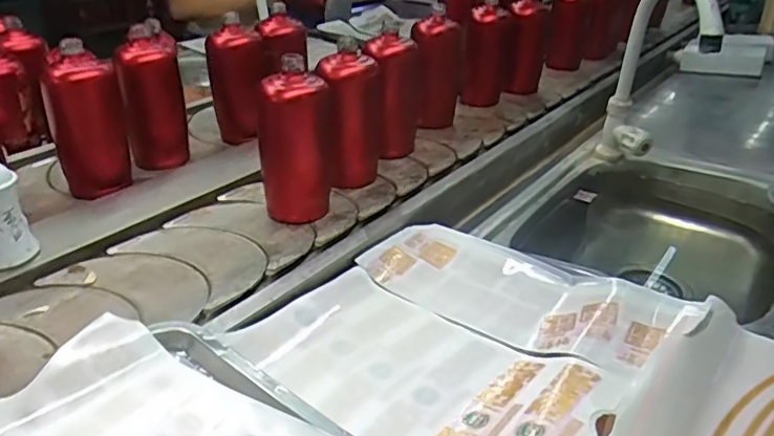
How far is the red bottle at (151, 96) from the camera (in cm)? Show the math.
Edge pixels: (139, 23), (164, 170)
Physical size ≈ 21.6 cm
Size in the image = √((164 − 139)² + (170 − 23)²) = 149 px
Focal length ≈ 610 px
Depth = focal length × physical size / size in the image = 610 × 21.6 / 149 = 88.4 cm
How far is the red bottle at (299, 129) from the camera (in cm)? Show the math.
Edge pixels: (292, 53), (296, 224)
Physical size ≈ 20.7 cm
Size in the image = √((296 − 292)² + (224 − 53)²) = 171 px
Depth = focal length × physical size / size in the image = 610 × 20.7 / 171 = 73.8 cm
